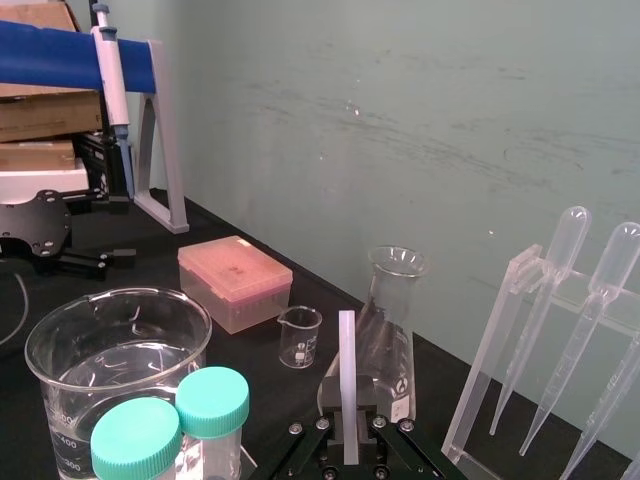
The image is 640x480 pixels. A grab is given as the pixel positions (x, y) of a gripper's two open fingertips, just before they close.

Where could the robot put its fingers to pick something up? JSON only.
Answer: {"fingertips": [[266, 337], [328, 344]]}

